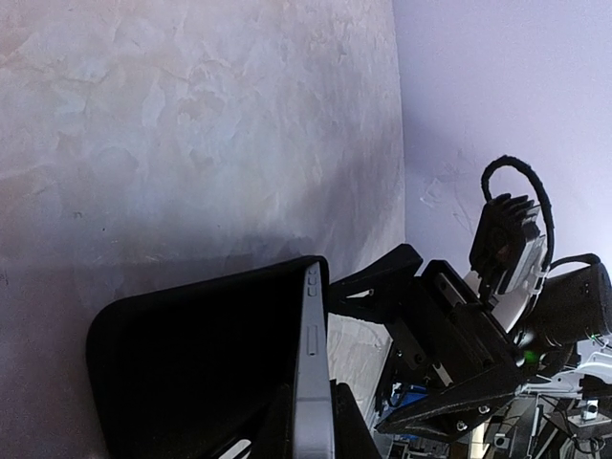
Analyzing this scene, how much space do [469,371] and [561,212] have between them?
1.790ft

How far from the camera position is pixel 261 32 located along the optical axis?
13.6 cm

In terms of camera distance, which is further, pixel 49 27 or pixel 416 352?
pixel 416 352

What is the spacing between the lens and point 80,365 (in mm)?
69

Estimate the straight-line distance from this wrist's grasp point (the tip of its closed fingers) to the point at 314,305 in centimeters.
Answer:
3.6

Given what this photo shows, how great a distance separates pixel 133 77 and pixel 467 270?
71.5 centimetres

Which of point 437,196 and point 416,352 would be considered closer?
point 416,352

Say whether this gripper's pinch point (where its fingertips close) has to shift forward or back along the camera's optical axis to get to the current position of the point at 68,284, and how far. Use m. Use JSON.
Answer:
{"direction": "back", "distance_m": 0.027}

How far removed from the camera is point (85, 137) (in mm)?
69

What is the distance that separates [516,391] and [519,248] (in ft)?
0.266

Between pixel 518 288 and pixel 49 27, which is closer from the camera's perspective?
pixel 49 27

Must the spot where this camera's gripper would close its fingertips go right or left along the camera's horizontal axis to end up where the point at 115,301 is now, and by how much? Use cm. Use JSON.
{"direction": "left", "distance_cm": 5.4}

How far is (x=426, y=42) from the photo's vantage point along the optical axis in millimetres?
529

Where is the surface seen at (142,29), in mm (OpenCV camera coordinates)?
(-48, -59, 79)

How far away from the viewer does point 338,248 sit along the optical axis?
25.1 centimetres

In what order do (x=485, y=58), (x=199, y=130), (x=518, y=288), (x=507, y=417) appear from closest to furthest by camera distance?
(x=199, y=130) → (x=518, y=288) → (x=485, y=58) → (x=507, y=417)

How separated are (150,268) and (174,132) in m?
0.043

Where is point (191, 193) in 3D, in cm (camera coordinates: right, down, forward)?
(-3.8, -1.2, 10.8)

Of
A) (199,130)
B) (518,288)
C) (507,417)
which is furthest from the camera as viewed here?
(507,417)

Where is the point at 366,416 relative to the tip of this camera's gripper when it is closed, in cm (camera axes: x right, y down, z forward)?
(8.4, 21.8, 33.7)

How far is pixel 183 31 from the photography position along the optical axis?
9.4cm

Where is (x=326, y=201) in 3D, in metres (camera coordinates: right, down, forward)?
(0.013, -0.019, 0.224)

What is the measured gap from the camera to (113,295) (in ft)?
0.264

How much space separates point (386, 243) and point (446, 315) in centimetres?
23.2

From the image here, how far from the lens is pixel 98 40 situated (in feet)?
0.218

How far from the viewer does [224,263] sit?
127 mm

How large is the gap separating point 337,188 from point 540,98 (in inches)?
20.20
